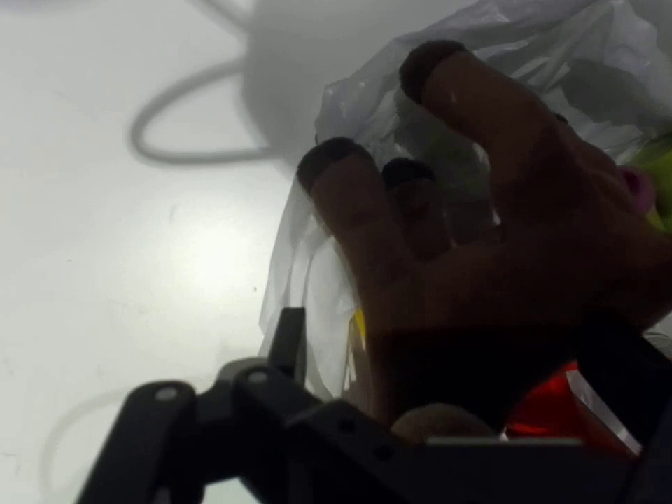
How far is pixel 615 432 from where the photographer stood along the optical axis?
9.14 inches

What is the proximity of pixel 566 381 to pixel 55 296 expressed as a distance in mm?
255

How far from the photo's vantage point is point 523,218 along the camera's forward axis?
14.6 cm

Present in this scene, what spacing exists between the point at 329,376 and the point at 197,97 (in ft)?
0.47

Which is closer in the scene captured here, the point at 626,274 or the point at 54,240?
the point at 626,274

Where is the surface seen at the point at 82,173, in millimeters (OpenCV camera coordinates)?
(-120, -37, 247)

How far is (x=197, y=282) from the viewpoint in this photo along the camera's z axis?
261mm

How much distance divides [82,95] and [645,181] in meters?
0.25

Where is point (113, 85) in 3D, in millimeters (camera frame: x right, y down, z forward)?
(-102, -76, 239)

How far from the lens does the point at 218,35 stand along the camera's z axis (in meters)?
0.23

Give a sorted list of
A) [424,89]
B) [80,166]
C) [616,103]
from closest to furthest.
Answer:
[424,89] → [616,103] → [80,166]

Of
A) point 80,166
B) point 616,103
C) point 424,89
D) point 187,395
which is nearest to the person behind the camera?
point 187,395

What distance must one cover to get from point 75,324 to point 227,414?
0.19 m

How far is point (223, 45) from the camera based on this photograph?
236mm

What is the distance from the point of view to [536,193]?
0.472ft

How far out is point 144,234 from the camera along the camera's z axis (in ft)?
0.84

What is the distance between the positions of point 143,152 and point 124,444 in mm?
181

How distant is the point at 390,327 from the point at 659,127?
0.17 meters

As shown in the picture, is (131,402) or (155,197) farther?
(155,197)

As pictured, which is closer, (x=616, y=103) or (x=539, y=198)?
(x=539, y=198)

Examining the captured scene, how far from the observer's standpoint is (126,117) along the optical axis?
0.794 ft

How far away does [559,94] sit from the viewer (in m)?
0.23

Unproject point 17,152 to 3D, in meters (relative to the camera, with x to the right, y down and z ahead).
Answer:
(-0.148, -0.047, 0.244)
